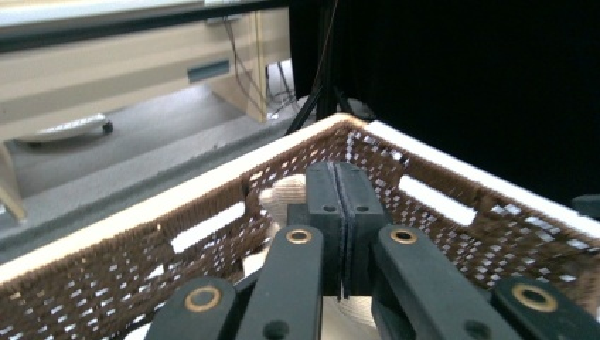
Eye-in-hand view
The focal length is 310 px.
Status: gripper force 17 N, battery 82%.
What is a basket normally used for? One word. Storage
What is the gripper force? 17 N
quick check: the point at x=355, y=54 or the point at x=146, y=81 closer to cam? the point at x=146, y=81
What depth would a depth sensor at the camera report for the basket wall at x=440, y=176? 0.30 m
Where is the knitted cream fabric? It is in the brown woven basket.
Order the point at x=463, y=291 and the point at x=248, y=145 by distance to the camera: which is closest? the point at x=463, y=291
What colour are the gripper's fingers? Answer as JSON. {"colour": "black"}
